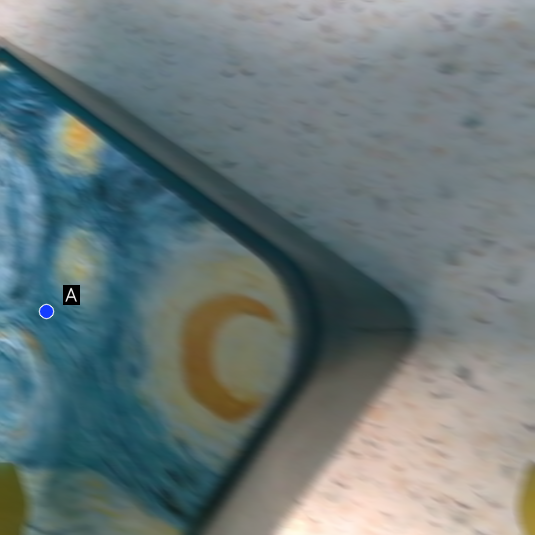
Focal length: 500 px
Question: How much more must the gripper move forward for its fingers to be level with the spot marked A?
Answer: 1.9 centimetres.

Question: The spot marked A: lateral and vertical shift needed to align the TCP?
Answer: Left 4.5 centimetres, up 2.7 centimetres.

